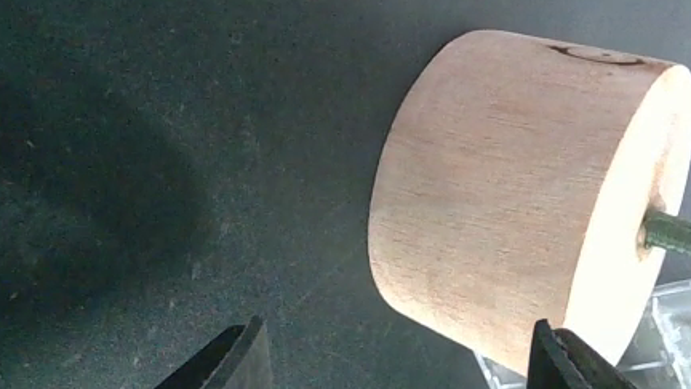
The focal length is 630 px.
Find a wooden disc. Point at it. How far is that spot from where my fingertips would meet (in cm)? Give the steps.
Where the fingertips would meet: at (400, 361), depth ≈ 9.6 cm
Wooden disc: at (531, 148), depth ≈ 12.5 cm
Ahead = object depth − fingertip depth = 12.5 − 9.6 = 2.9 cm
Right of the fingertips ≈ 2.6 cm
Down from the fingertips ≈ -3.2 cm
Distance = √(ahead² + right² + down²) = √(2.9² + 2.6² + (-3.2)²) = 5.0 cm
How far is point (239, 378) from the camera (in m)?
0.079
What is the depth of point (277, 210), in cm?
11.9
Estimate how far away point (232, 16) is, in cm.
10.0
